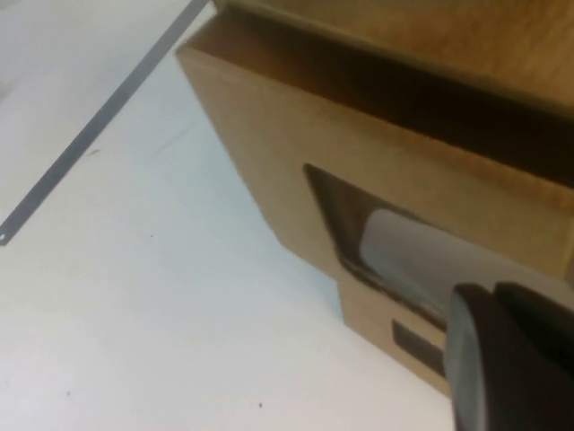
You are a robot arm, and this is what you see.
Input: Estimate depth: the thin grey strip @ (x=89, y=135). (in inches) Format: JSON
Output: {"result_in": 26.3}
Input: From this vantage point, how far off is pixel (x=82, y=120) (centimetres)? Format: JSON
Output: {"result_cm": 69.0}
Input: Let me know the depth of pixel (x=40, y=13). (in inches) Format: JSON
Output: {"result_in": 35.5}
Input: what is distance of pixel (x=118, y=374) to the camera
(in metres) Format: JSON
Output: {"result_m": 0.461}
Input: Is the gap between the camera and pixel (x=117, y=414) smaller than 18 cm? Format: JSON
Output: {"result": false}
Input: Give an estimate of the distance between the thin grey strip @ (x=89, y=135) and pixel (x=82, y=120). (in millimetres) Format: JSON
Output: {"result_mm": 34}
